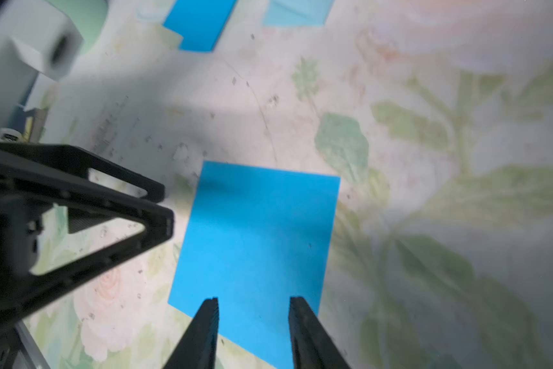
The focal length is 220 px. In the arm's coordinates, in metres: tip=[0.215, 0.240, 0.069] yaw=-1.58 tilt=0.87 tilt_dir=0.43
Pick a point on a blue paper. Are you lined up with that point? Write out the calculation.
Blue paper: at (254, 252)
Going straight down, the gripper lands at: (290, 289)
Error right in the image ~ -0.026 m
Error up in the image ~ 0.022 m
Image right, in the arm's axes = (cos(yaw), sin(yaw)) = (cos(-1.58), sin(-1.58)) = (-0.009, -1.000)
Image up, in the arm's axes = (-sin(yaw), cos(yaw)) = (1.000, -0.009)
Move = error right * image right + error up * image up = -0.026 * (-0.009, -1.000) + 0.022 * (1.000, -0.009) = (0.022, 0.026) m
Target = tip + move = (0.215, 0.240) + (0.022, 0.026) = (0.237, 0.266) m
Length of the move = sqrt(0.022**2 + 0.026**2) = 0.034 m
Lined up (within 0.02 m)? 0.034 >= 0.02, so no
